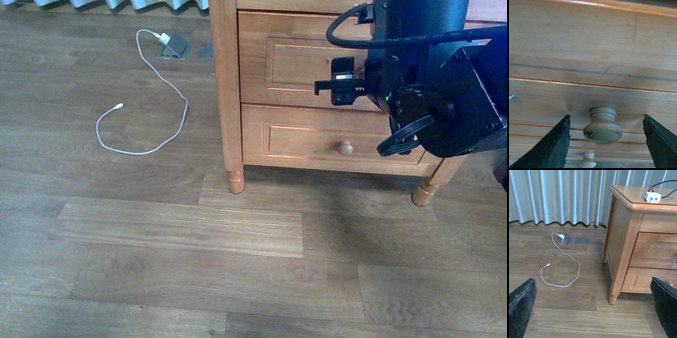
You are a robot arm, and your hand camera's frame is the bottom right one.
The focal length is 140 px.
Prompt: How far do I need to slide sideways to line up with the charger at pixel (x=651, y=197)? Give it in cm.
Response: 21.3 to the right

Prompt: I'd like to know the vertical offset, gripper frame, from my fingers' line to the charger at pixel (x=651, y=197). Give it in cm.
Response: 1.5 up

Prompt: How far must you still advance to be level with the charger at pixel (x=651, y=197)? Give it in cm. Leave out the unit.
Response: 36.8

